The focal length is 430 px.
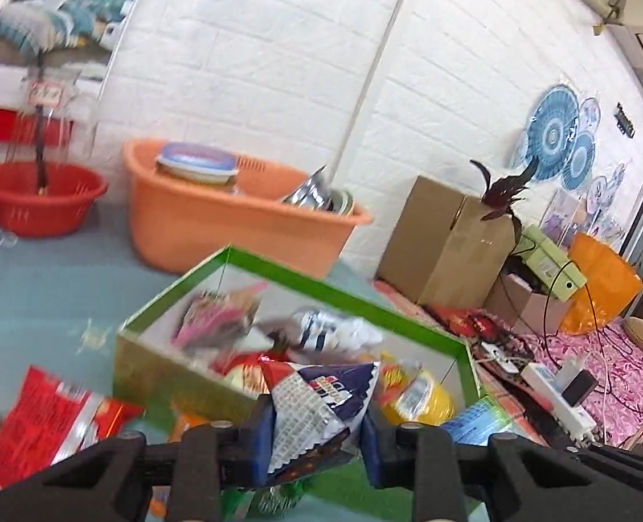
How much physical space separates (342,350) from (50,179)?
1.510 ft

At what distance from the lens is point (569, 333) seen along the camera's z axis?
1144 mm

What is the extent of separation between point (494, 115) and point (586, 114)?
48.7 cm

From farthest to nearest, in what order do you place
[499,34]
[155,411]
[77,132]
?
[499,34], [77,132], [155,411]

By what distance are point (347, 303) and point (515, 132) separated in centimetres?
83.3

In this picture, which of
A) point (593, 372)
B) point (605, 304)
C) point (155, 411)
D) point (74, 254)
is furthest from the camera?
point (605, 304)

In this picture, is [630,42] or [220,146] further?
[630,42]

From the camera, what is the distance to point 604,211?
146.7cm

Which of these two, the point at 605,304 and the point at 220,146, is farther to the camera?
the point at 605,304

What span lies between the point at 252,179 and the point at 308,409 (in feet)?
2.003

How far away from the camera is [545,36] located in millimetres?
886

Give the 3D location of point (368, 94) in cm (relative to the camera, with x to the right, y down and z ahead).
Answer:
(8.7, -31.3, 75.0)

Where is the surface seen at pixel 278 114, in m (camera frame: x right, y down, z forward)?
(-0.073, -0.252, 0.695)

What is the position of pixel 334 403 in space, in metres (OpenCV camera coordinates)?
(0.004, 0.045, 0.130)

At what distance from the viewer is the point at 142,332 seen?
290mm

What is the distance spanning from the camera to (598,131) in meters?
1.195

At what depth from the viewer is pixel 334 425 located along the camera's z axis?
0.397 feet

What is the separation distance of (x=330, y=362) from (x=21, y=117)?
1.623 feet

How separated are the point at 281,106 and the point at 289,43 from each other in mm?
112

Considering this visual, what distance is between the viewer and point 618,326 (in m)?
1.567

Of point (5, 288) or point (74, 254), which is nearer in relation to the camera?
point (5, 288)

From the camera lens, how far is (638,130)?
1.355 m

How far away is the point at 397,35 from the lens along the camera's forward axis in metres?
0.711
